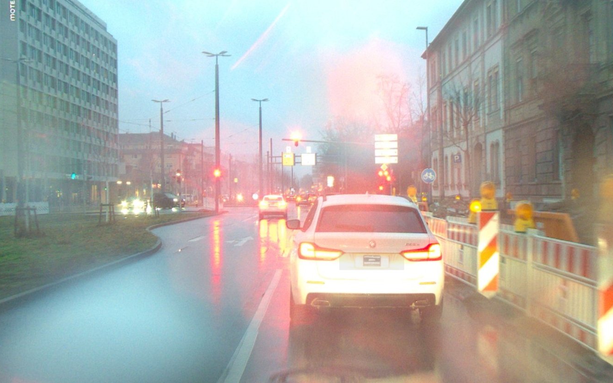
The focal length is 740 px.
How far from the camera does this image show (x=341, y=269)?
7740 mm

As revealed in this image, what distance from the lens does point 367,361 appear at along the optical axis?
7572mm

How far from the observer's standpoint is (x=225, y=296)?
7688mm

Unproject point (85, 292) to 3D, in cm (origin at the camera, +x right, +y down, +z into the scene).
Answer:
(-337, 147, 1159)

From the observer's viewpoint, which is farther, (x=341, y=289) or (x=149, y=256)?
(x=149, y=256)

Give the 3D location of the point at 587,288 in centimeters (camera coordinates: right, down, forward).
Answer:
(227, 75, 589)

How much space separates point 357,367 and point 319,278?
3.11 feet

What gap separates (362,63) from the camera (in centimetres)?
5807

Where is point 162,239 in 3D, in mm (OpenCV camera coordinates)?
(-4329, 1365, 22657)

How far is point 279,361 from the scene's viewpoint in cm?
753

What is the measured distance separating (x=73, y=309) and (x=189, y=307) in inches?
60.5

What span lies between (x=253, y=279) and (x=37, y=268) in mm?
8146

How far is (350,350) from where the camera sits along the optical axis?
301 inches

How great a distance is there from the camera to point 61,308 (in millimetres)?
10417

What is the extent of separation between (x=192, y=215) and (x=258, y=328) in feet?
132

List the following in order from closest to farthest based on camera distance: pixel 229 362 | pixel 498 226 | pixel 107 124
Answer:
pixel 229 362, pixel 498 226, pixel 107 124

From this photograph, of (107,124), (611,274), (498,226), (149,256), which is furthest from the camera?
(107,124)

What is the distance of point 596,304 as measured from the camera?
585cm

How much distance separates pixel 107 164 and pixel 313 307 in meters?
31.5

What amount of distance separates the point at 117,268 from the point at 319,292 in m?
7.63

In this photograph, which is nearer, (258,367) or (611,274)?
(611,274)

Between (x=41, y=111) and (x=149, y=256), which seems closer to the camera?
(x=149, y=256)

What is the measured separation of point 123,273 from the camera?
548 inches
